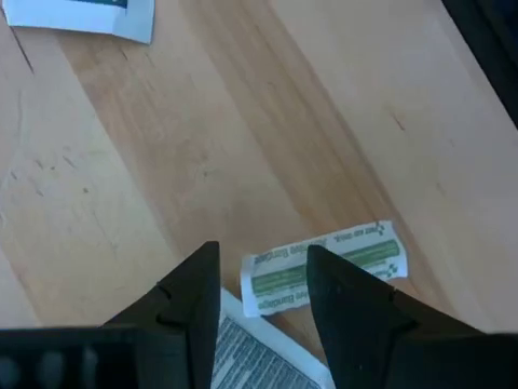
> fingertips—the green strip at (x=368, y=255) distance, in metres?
0.039 m
